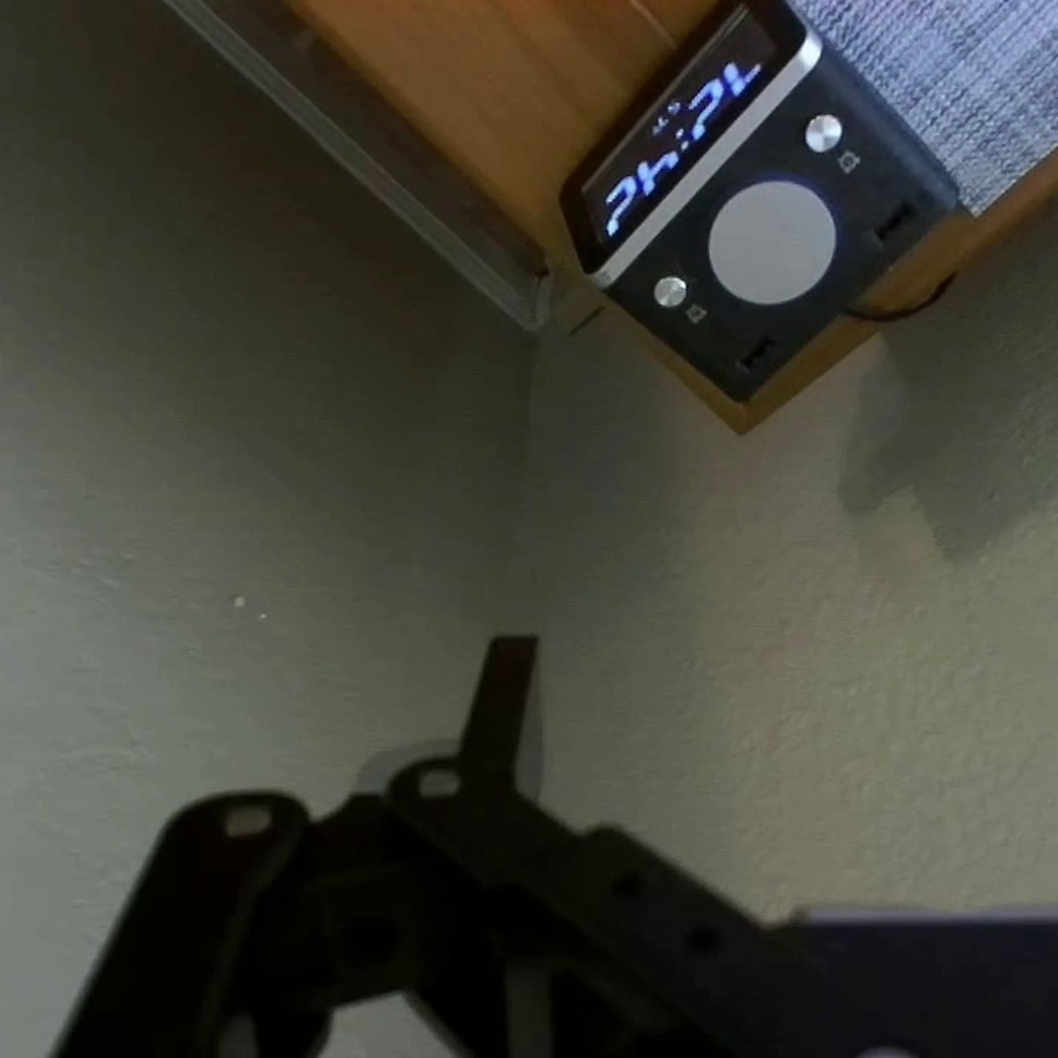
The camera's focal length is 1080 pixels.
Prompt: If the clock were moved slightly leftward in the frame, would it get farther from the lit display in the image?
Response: No

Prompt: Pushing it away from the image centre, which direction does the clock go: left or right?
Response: Right

